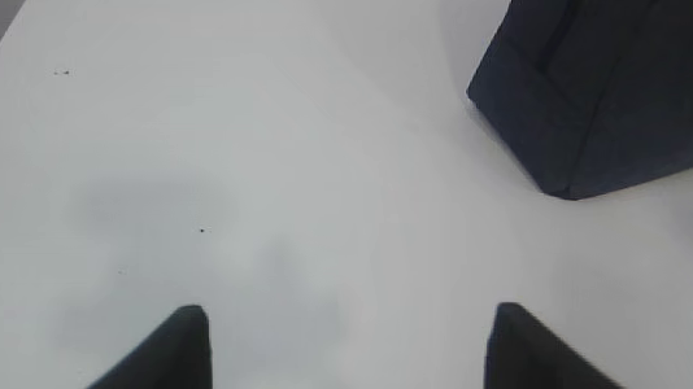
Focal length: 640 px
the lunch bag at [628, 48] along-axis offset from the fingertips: 27 cm
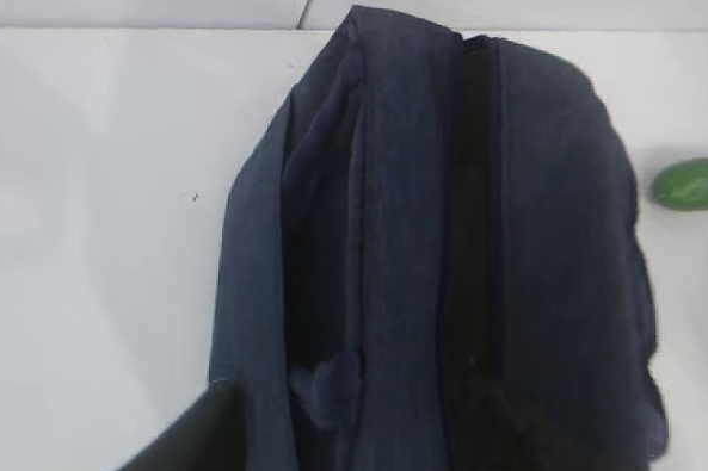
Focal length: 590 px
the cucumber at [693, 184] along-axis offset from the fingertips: 33 cm
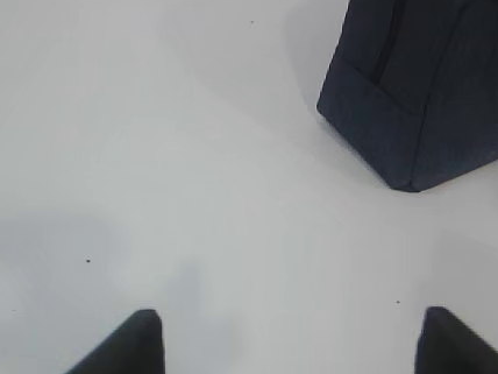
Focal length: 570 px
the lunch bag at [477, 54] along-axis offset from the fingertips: 29 cm
